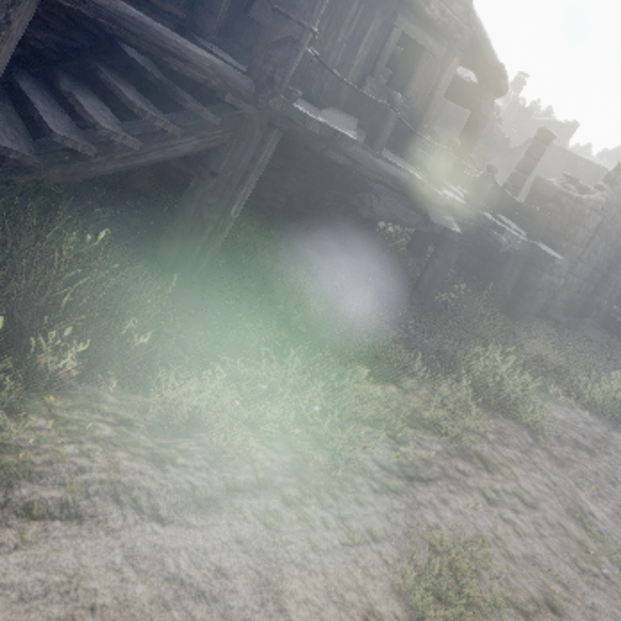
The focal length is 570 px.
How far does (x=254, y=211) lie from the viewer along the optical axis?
9299 millimetres

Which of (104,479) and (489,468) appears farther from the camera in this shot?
(489,468)

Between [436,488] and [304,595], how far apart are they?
5.93 feet

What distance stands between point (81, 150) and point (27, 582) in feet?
11.4

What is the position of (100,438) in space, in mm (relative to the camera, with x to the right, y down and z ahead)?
(-1128, 672, 3595)

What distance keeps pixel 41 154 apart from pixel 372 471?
372cm

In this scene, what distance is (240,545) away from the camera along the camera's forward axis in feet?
11.1

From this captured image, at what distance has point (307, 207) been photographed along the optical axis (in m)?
10.1

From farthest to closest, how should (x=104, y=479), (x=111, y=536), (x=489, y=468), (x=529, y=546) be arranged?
(x=489, y=468)
(x=529, y=546)
(x=104, y=479)
(x=111, y=536)

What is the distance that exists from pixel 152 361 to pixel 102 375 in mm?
479

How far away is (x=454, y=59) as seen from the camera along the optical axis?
9.84 m

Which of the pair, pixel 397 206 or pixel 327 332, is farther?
pixel 397 206

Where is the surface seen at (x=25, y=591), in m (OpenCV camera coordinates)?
(-1.08, 1.07, 2.69)

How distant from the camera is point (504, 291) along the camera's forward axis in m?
11.1

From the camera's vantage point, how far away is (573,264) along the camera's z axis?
14.1 metres

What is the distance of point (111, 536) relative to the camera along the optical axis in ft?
10.0

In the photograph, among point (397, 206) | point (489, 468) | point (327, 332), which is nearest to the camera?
point (489, 468)

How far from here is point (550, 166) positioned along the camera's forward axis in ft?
135

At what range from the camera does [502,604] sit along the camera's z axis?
3.92 meters

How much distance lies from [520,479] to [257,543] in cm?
318

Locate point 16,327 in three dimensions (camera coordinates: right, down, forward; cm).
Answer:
(-183, 6, 410)

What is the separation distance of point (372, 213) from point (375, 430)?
326cm

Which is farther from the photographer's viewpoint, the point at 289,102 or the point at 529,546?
the point at 289,102
